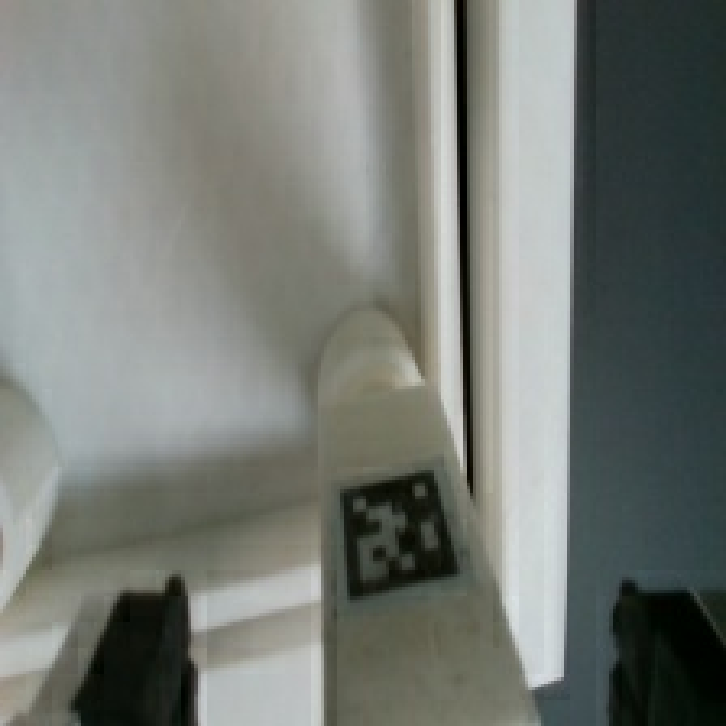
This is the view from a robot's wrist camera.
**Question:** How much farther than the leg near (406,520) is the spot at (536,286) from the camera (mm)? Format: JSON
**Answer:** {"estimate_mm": 42}

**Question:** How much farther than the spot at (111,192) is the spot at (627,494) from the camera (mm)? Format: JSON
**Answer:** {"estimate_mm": 38}

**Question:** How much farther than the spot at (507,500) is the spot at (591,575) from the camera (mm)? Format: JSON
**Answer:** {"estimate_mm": 41}

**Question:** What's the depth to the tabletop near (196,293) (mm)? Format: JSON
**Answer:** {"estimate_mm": 157}

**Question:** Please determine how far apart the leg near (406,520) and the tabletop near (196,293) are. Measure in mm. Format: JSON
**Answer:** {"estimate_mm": 88}

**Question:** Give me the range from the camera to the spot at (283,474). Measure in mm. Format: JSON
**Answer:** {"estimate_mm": 168}

